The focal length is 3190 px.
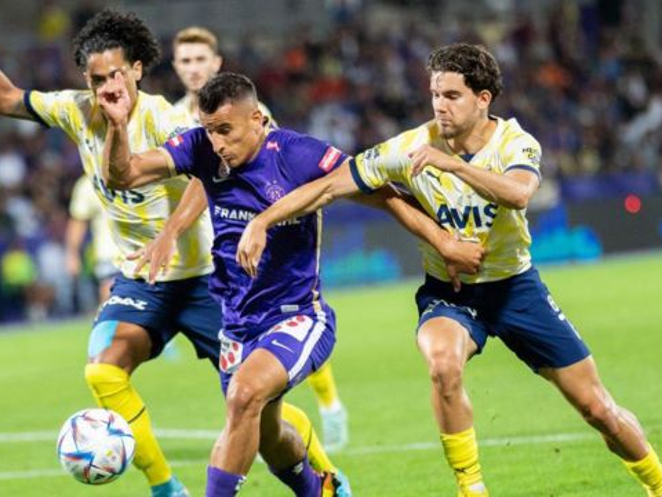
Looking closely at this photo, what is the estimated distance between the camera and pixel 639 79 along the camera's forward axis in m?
68.2

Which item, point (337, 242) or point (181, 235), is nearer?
point (181, 235)

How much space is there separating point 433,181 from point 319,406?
937 centimetres

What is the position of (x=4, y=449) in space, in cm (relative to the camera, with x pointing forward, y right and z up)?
(2540, -260, -160)

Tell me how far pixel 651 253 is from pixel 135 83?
3971 cm

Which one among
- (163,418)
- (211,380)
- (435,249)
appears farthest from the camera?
(211,380)

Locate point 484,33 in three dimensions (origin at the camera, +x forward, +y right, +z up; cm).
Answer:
(7029, 338, 472)

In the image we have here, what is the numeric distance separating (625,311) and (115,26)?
72.2ft

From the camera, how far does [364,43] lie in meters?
66.7

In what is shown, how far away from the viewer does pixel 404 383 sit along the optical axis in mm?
29790

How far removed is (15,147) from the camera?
56.2m

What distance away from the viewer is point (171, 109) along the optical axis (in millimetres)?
18288

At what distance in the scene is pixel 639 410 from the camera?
77.6 ft

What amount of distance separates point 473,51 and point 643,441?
211 centimetres

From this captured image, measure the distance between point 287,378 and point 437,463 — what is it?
5.90 metres

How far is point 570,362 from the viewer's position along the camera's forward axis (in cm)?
1572

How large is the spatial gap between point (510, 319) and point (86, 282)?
118ft

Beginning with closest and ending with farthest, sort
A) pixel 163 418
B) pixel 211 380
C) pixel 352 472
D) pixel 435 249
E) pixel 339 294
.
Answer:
pixel 435 249
pixel 352 472
pixel 163 418
pixel 211 380
pixel 339 294

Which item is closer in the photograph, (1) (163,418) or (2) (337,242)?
(1) (163,418)

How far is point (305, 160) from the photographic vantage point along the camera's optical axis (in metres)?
15.8

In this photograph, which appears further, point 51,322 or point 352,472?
point 51,322

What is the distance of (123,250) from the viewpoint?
1883 cm

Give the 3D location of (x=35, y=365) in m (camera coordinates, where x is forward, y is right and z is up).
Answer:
(38.81, -3.60, -1.42)
